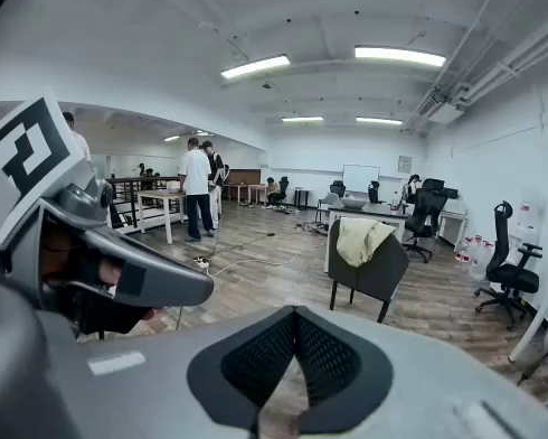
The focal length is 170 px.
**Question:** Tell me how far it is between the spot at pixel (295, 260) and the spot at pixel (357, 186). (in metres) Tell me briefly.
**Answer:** It's about 4.19 meters.

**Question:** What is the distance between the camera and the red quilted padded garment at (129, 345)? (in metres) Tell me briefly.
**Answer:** No red quilted padded garment in view, so I can't say.

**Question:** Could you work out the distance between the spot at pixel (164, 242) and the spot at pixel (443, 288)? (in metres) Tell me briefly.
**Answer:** It comes to 3.74 meters.

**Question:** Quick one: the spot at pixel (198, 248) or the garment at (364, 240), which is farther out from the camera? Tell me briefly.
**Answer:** The spot at pixel (198, 248) is farther.

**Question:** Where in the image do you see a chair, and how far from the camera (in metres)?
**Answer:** (374, 269), 0.69 meters

